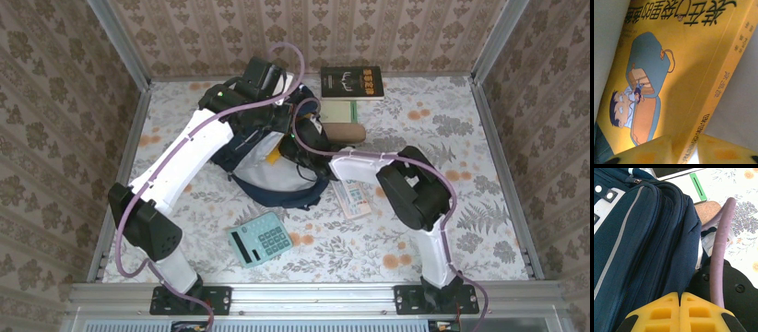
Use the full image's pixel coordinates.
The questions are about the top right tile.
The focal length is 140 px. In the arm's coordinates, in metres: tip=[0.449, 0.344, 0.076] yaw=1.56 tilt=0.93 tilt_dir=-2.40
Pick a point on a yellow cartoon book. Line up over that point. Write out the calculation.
Yellow cartoon book: pixel (685, 61)
Where the gripper would land: (684, 141)
Gap right in the picture ≈ 0.006 m
Gap up in the picture ≈ 0.051 m
Picture right, in the arm's axes = (cos(yaw), sin(yaw)) = (cos(1.56), sin(1.56)) = (0.011, 1.000)
Picture up, in the arm's axes = (-sin(yaw), cos(yaw)) = (-1.000, 0.011)
Move = gap right * picture right + gap up * picture up = 0.006 * (0.011, 1.000) + 0.051 * (-1.000, 0.011) = (-0.051, 0.007) m
New position = tip + move = (0.449, 0.344) + (-0.051, 0.007) = (0.398, 0.351) m
Distance to move = sqrt((-0.051)^2 + 0.007^2) = 0.051 m
Lined up already (within 0.02 m)? 0.051 >= 0.02, so no
